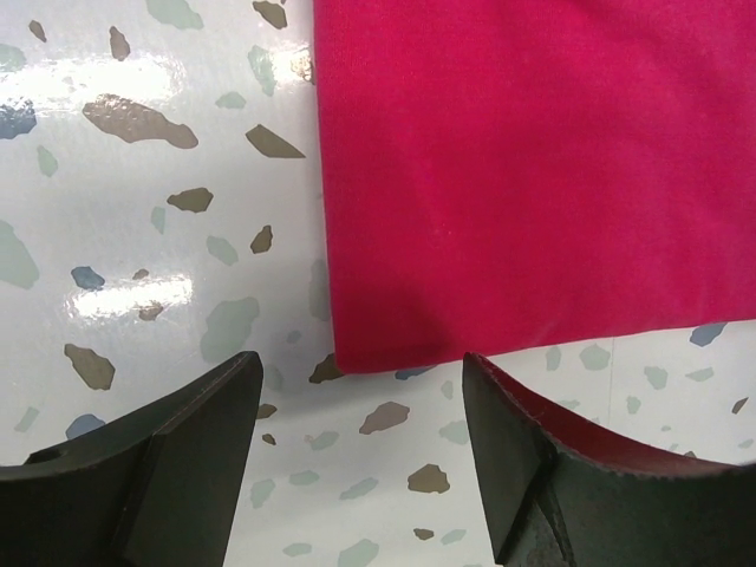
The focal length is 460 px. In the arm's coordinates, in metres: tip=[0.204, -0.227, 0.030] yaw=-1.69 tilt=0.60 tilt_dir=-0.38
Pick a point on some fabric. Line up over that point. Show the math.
Fabric: pixel (539, 164)
Where the gripper would land: (353, 343)
Gap right in the picture ≈ 0.064 m
Gap up in the picture ≈ 0.063 m
Picture right, in the arm's axes = (cos(yaw), sin(yaw)) = (cos(-1.69), sin(-1.69)) = (-0.119, -0.993)
Picture up, in the arm's axes = (-sin(yaw), cos(yaw)) = (0.993, -0.119)
Move = gap right * picture right + gap up * picture up = 0.064 * (-0.119, -0.993) + 0.063 * (0.993, -0.119) = (0.055, -0.071) m
Target = tip + move = (0.204, -0.227) + (0.055, -0.071) = (0.259, -0.298) m
Distance to move = sqrt(0.055^2 + (-0.071)^2) = 0.090 m
Lined up before moving (within 0.02 m)? 0.090 >= 0.02, so no
